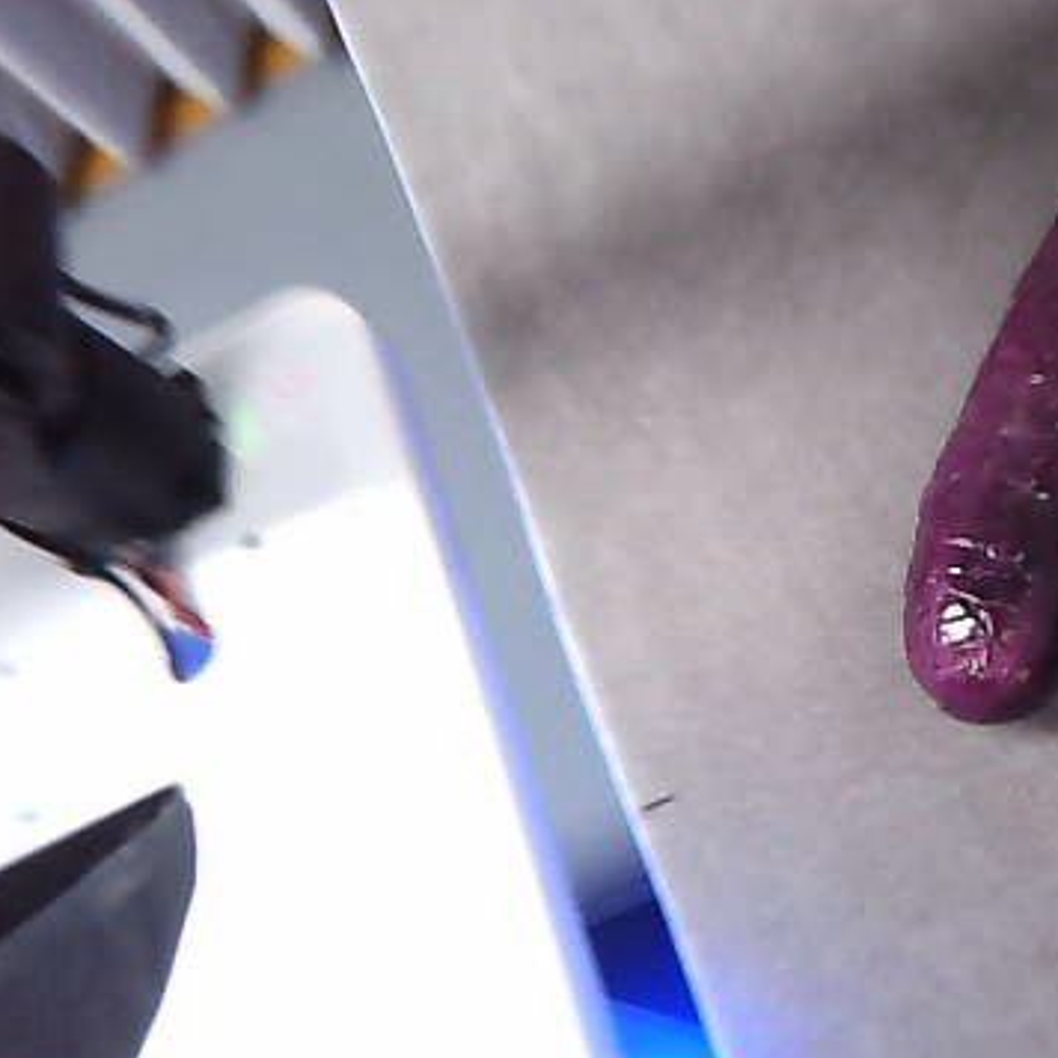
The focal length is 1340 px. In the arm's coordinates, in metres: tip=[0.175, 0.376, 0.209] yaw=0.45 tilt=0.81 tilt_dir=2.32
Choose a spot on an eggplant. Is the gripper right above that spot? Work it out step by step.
Eggplant: pixel (1044, 432)
Going straight down, the gripper lands at: (919, 985)
Offset right in the image ≈ 0.041 m
Offset up in the image ≈ 0.116 m
Image right, in the arm's axes = (cos(yaw), sin(yaw)) = (cos(0.45), sin(0.45)) = (0.900, 0.435)
Image up, in the arm's axes = (-sin(yaw), cos(yaw)) = (-0.435, 0.900)
Move = offset right * image right + offset up * image up = 0.041 * (0.900, 0.435) + 0.116 * (-0.435, 0.900) = (-0.014, 0.122) m
Target = tip + move = (0.175, 0.376) + (-0.014, 0.122) = (0.161, 0.498) m
Length of the move = sqrt((-0.014)^2 + 0.122^2) = 0.123 m
Lined up (within 0.02 m)? 0.123 >= 0.02, so no
